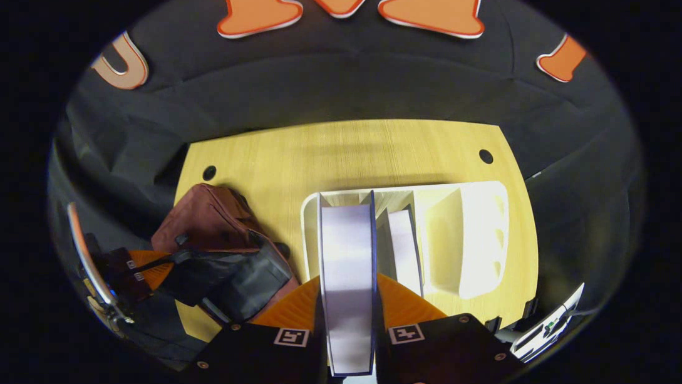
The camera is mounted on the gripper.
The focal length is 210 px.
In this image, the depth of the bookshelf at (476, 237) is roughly 271 mm.
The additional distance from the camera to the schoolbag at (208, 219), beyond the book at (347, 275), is 248 mm.
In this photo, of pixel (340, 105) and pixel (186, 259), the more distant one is pixel (340, 105).
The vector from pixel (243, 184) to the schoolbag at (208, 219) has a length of 161 mm.
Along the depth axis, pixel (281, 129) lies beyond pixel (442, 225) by 202 mm.
